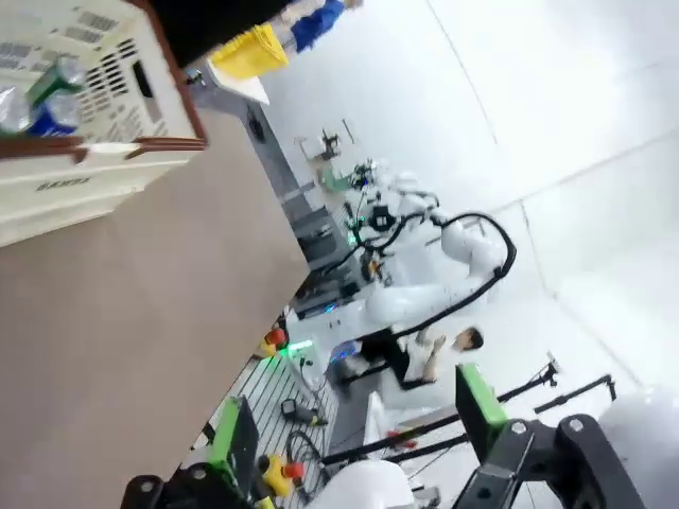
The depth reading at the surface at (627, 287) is 3.26 m.
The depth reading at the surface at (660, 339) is 2.26 m.
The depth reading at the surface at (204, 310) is 0.66 m.
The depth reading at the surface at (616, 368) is 2.33 m.
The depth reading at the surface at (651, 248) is 3.63 m.
